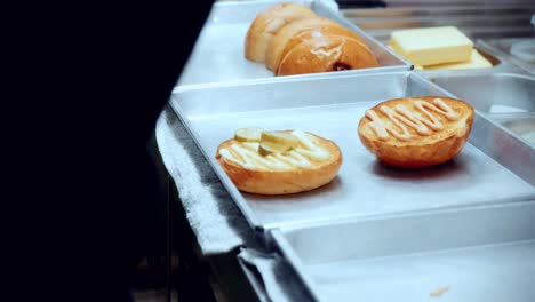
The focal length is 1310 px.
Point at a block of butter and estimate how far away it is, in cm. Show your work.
Location: (432, 45)
Endpoints: (391, 44), (472, 47)
Span in pixels = sqrt((472 - 391)^2 + (47 - 44)^2) = 81 px
True span: about 9.8 cm
Depth = focal length * true span / span in pixels = 1310 * 9.8 / 81 = 158.5 cm
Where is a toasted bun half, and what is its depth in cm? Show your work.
Location: (279, 174)
Endpoints: (225, 172), (338, 167)
Span in pixels = sqrt((338 - 225)^2 + (172 - 167)^2) = 113 px
True span: about 10.1 cm
Depth = focal length * true span / span in pixels = 1310 * 10.1 / 113 = 117.1 cm
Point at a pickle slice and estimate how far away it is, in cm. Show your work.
Location: (280, 140)
Endpoints: (261, 137), (298, 143)
Span in pixels = sqrt((298 - 261)^2 + (143 - 137)^2) = 37 px
True span: about 3.5 cm
Depth = focal length * true span / span in pixels = 1310 * 3.5 / 37 = 123.9 cm
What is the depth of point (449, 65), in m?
1.586
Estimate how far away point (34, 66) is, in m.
0.724
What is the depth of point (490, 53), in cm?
166.0
